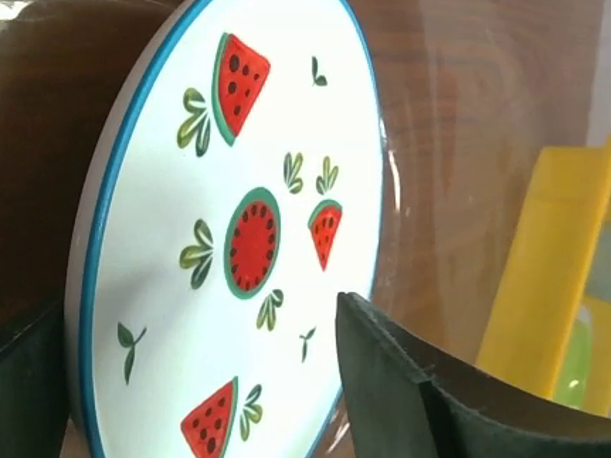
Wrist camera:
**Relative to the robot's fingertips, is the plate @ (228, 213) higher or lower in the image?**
higher

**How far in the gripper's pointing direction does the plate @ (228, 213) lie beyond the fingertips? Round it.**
4 centimeters

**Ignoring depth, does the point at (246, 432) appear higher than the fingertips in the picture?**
no

